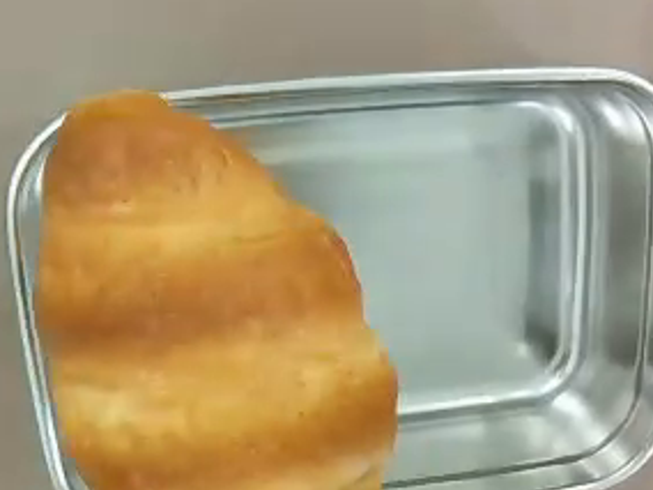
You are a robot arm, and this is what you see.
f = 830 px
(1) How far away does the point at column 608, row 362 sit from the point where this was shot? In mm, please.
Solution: 264 mm
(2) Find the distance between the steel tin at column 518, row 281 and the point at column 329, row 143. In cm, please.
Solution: 8 cm
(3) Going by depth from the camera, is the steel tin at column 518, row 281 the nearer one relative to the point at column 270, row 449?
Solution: no
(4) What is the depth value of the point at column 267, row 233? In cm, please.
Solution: 10 cm
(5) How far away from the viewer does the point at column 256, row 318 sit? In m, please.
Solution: 0.10 m
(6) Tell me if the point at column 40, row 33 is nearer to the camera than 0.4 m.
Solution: yes
